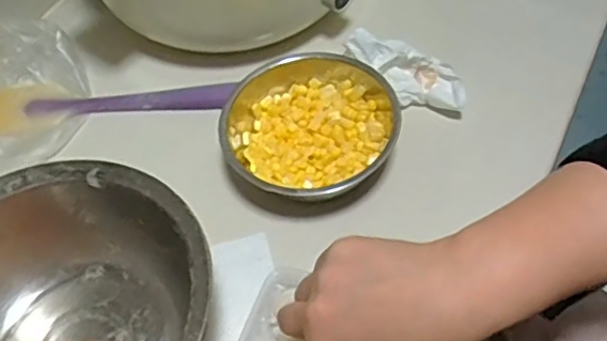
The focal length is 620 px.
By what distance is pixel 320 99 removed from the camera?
1.792 feet

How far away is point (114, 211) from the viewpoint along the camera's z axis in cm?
46.9

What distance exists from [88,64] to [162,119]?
112 mm

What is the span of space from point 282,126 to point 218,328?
0.177 metres

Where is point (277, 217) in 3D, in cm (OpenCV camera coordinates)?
(-2.1, 3.8, 51.9)

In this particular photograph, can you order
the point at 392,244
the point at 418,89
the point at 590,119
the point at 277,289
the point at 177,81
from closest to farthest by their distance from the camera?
the point at 392,244
the point at 277,289
the point at 418,89
the point at 177,81
the point at 590,119

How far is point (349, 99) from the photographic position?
535 mm

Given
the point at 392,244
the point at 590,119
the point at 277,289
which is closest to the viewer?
the point at 392,244

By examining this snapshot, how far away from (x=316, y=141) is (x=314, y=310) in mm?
231

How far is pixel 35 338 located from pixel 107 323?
4.6cm

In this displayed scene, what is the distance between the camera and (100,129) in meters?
0.594

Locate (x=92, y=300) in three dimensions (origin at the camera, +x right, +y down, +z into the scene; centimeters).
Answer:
(-15.7, 9.8, 49.7)

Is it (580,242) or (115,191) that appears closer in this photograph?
(580,242)

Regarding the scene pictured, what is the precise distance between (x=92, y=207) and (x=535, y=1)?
2.027 feet

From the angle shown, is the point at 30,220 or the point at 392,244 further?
the point at 30,220

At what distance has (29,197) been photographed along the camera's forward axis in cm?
46.1

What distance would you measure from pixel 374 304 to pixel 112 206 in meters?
0.234

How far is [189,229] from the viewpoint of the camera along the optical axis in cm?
42.0

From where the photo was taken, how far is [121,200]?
467mm

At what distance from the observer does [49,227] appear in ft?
1.533

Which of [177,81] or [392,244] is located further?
[177,81]

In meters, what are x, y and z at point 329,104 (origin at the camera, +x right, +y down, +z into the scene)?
(0.023, -0.058, 0.541)

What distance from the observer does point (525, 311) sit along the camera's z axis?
30.5 cm
